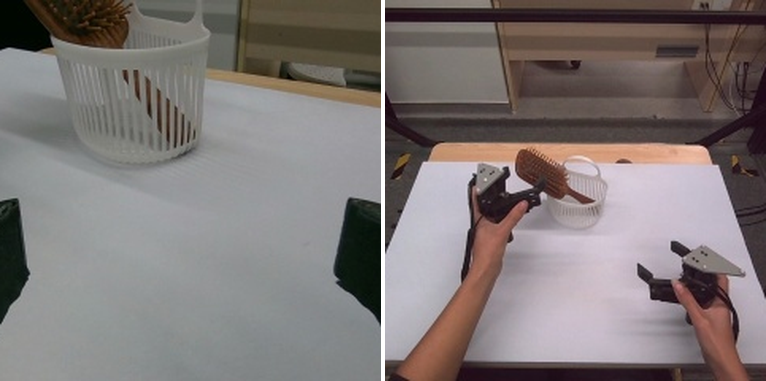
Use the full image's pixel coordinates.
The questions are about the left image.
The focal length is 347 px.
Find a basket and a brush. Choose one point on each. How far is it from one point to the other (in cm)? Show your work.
Basket: pixel (132, 102), depth ≈ 26.3 cm
Brush: pixel (80, 19), depth ≈ 27.6 cm
Difference across the image ≈ 8.2 cm
Depth difference = 27.6 − 26.3 = 1.3 cm
Straight-line distance = √(difference across the image² + depth difference²) = √(8.2² + 1.3²) = 8.3 cm
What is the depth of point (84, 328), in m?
0.176
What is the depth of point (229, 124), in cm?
34.3
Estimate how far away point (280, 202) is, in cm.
24.3
